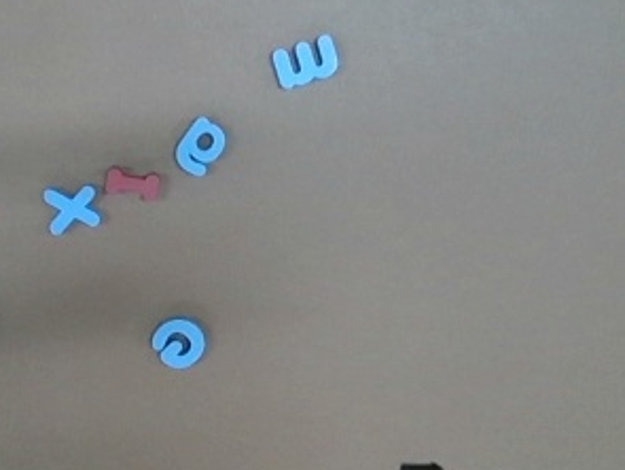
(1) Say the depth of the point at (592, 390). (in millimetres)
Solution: around 556 mm
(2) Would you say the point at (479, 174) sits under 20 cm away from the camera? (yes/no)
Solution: no
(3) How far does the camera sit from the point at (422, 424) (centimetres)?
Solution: around 55.1 cm
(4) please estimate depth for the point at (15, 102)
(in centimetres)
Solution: around 48.3 cm
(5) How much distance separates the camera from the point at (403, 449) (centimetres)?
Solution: around 55.4 cm
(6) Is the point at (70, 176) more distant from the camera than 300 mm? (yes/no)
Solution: yes
